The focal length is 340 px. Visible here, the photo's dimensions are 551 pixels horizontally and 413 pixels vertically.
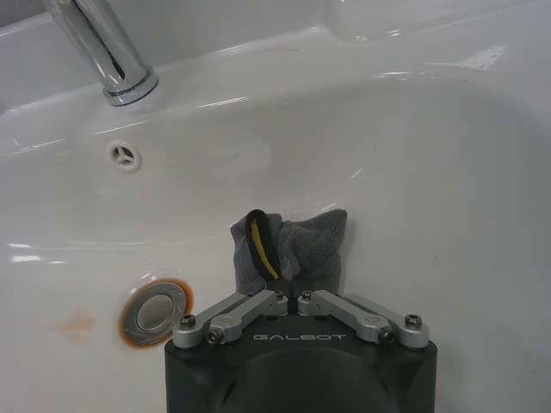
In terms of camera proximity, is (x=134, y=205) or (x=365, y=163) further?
(x=134, y=205)

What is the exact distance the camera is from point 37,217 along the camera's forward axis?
322 millimetres

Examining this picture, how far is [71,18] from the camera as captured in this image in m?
0.25

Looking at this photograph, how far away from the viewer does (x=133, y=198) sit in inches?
11.92

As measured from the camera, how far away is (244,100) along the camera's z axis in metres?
0.24

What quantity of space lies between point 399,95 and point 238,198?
5.72 inches

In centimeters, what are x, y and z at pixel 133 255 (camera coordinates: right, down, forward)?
(-13.1, 4.4, 32.2)

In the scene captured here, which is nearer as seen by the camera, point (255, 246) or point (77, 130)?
point (255, 246)

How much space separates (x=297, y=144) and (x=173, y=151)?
10.1cm

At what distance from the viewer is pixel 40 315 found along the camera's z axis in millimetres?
313

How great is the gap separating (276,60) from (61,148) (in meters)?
0.20

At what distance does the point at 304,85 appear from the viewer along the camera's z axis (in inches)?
9.34

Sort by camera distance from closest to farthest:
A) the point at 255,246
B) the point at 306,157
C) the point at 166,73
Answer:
the point at 255,246 < the point at 306,157 < the point at 166,73

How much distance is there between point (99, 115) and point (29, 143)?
70 millimetres

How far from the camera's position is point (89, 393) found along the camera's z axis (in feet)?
0.86

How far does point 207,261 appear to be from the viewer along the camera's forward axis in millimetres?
298

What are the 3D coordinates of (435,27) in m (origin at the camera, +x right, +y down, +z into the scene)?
(0.109, -0.120, 0.221)

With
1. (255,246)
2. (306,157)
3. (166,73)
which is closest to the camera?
(255,246)

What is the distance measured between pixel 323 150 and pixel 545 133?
127 millimetres

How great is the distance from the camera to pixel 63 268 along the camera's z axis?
327 mm

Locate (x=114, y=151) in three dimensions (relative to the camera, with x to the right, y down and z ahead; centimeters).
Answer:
(-13.1, -4.8, 28.1)

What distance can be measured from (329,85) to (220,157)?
0.10 metres

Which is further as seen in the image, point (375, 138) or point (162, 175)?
point (162, 175)
